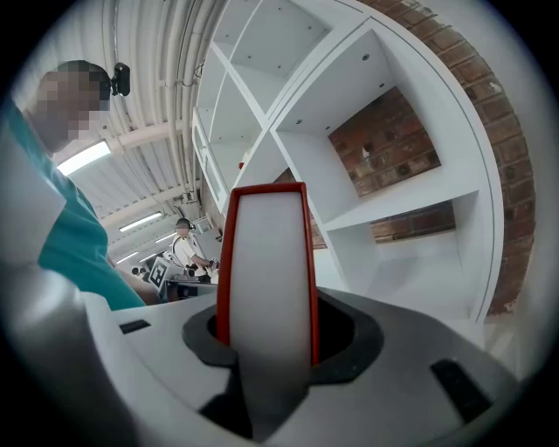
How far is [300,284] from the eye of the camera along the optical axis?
79 millimetres

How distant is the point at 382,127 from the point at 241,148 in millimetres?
671

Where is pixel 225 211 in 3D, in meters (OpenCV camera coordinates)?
(-0.363, -0.064, 0.818)

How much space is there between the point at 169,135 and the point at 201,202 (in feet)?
9.002

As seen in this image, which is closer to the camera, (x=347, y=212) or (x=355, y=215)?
(x=355, y=215)

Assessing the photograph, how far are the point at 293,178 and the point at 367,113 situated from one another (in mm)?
437

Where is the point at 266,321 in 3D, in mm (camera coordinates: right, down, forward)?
(-10, 64, 72)

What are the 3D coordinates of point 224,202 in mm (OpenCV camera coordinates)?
(-311, -105, 675)

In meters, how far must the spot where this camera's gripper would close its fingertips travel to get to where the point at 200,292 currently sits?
0.213

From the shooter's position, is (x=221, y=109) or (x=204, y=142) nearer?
(x=221, y=109)

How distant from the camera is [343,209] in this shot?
12.38 inches

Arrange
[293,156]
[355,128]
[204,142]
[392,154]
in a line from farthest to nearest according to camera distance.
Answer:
[204,142] → [355,128] → [392,154] → [293,156]

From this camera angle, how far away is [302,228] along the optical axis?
0.091 metres

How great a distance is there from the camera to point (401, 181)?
327 millimetres

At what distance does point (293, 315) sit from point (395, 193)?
304mm

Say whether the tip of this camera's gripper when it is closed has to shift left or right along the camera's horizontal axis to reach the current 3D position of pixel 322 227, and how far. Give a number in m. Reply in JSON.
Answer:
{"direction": "right", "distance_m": 0.091}

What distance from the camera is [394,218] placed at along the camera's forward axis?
0.381 m

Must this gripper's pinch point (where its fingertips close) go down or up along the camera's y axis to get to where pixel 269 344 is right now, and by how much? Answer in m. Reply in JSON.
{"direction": "down", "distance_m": 0.024}

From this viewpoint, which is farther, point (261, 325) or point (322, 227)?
point (322, 227)

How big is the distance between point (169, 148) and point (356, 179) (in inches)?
108.49

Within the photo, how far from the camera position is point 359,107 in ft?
0.865

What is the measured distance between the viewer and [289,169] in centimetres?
67.1

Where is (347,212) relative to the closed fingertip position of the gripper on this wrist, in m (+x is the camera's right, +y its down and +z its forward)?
(0.154, -0.073, 0.172)

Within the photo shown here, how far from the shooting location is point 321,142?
1.134ft

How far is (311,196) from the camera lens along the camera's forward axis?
26.2 centimetres

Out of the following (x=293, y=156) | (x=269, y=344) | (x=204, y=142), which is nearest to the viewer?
(x=269, y=344)

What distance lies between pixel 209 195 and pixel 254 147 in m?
2.597
